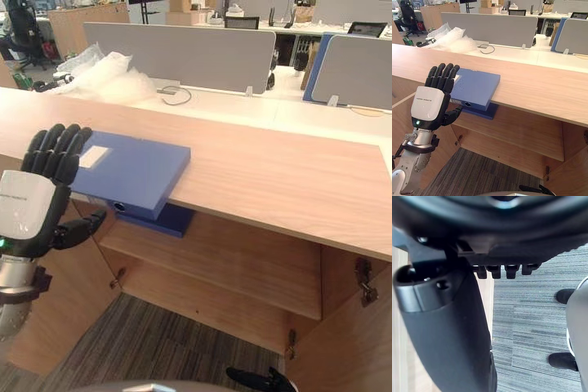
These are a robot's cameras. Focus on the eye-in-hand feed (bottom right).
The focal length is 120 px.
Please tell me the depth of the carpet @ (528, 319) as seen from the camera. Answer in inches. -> 23 in
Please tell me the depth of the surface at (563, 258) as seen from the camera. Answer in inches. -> 21 in
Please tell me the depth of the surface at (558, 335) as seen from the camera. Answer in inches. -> 21 in
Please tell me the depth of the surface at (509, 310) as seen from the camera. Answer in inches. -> 25 in
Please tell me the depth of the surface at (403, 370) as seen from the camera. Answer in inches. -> 11 in
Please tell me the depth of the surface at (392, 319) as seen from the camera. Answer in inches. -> 11 in
